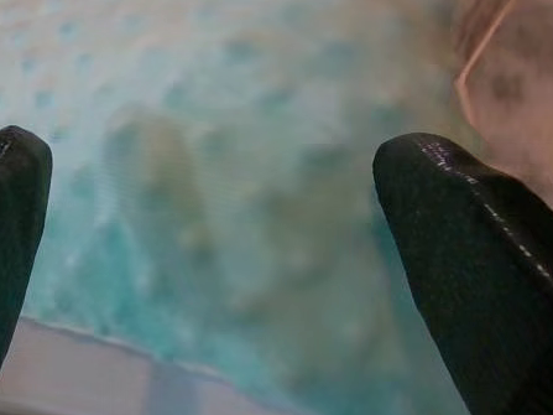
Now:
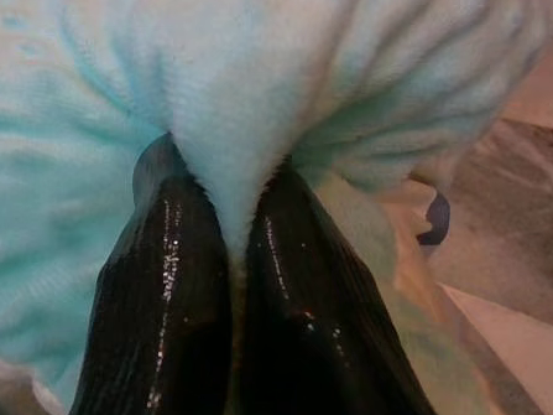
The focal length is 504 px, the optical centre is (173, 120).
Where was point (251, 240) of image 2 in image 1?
on the gripper
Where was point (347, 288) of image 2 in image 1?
on the gripper
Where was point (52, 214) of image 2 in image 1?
out of view
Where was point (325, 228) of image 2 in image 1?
on the gripper
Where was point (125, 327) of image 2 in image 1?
on the gripper
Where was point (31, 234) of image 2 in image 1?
out of view
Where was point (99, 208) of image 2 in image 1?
out of view
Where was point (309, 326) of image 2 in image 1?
on the gripper
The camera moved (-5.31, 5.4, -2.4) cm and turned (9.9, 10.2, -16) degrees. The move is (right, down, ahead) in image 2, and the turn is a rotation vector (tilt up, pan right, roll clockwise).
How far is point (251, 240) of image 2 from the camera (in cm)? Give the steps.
In image 1: it moves with the camera, so can't triangulate
Depth by eye ~ 7.0 cm
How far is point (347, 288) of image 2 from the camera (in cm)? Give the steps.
In image 1: it moves with the camera, so can't triangulate
Depth by eye ~ 6.3 cm
